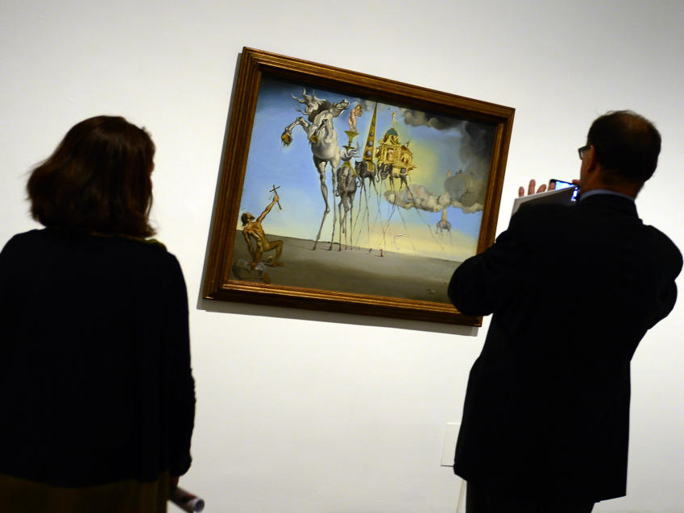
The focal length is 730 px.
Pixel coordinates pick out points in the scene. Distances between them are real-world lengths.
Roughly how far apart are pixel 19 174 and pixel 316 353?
5.48 feet

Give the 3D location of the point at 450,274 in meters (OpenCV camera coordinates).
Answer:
(0.59, 0.10, 3.98)

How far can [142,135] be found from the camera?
6.29 ft

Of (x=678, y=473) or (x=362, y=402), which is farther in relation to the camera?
(x=678, y=473)

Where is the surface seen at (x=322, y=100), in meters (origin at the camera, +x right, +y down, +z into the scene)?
(-0.10, -0.78, 3.64)

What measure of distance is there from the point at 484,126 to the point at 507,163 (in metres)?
0.29

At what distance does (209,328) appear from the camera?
11.7 feet

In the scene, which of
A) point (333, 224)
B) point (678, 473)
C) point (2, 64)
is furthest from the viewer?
point (678, 473)

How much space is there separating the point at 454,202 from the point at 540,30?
114cm

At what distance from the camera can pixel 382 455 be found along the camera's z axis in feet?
13.2

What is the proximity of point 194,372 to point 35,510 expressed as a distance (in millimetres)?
1789

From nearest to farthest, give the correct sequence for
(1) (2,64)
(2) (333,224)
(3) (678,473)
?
1. (1) (2,64)
2. (2) (333,224)
3. (3) (678,473)

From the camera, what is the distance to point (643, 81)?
4.49 meters

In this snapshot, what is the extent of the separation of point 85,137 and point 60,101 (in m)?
1.56

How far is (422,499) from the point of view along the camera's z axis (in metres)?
4.13

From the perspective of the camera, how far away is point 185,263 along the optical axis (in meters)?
3.49

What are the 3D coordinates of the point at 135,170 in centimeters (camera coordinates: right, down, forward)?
(-53, -22, 187)

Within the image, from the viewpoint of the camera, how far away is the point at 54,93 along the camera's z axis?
10.5 feet

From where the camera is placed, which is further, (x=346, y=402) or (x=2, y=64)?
(x=346, y=402)

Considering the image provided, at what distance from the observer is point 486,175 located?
13.2 ft

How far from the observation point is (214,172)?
3.49 meters

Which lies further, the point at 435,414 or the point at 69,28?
the point at 435,414

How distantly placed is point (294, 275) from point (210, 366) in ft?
2.01
